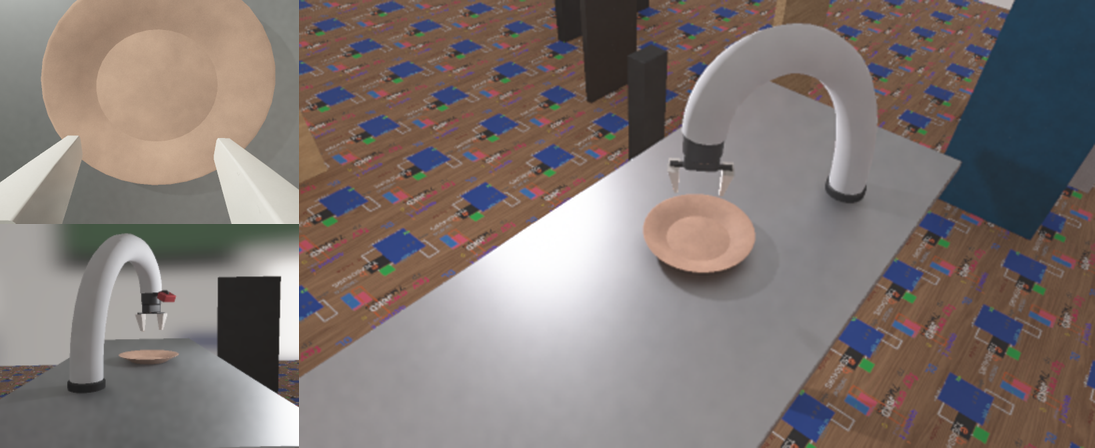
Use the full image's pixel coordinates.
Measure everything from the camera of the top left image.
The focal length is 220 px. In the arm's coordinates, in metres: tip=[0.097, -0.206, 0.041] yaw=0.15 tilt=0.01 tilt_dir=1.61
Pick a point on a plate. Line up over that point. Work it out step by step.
Plate: at (157, 75)
Where the gripper would land: (149, 81)
Gap right in the picture: about 0.009 m
Gap up in the picture: about 0.007 m
Picture right, in the arm's axes = (cos(yaw), sin(yaw)) = (cos(0.15), sin(0.15)) = (0.989, 0.149)
Picture up, in the arm's axes = (-sin(yaw), cos(yaw)) = (-0.149, 0.989)
Move = gap right * picture right + gap up * picture up = 0.009 * (0.989, 0.149) + 0.007 * (-0.149, 0.989) = (0.008, 0.008) m
New position = tip + move = (0.097, -0.206) + (0.008, 0.008) = (0.105, -0.198) m
Length of the move = sqrt(0.008^2 + 0.008^2) = 0.011 m
Already lined up (within 0.02 m)? 0.011 < 0.02, so yes
